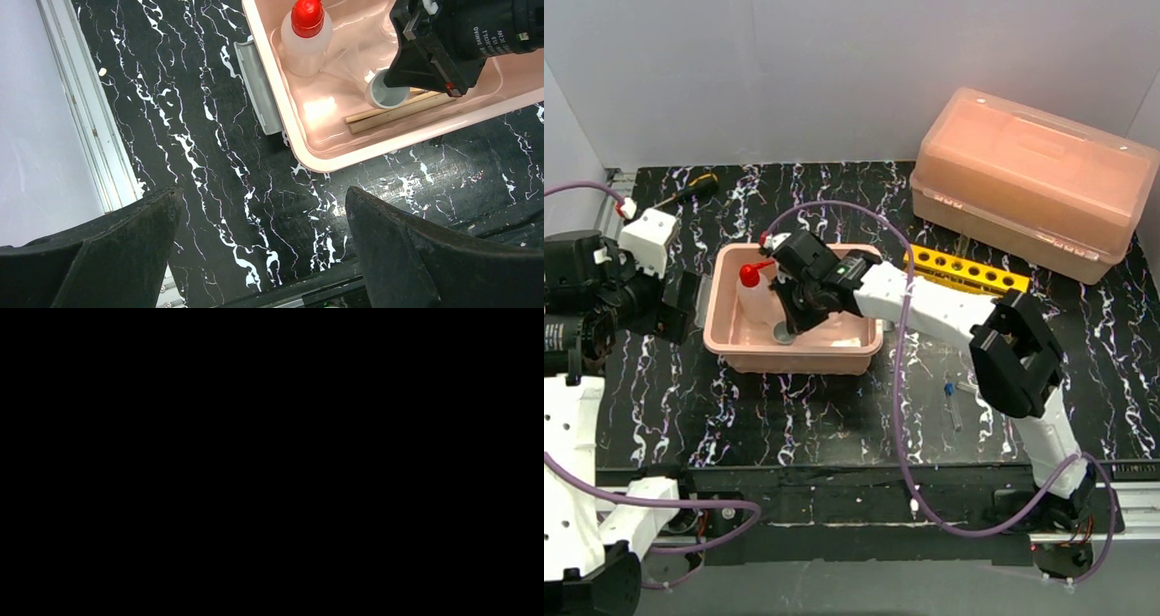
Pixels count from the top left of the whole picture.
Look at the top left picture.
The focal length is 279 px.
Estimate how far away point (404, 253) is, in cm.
8.7
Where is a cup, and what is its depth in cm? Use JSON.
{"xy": [386, 96], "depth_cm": 33.7}
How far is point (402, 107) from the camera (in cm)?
38.7
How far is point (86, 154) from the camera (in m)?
0.48
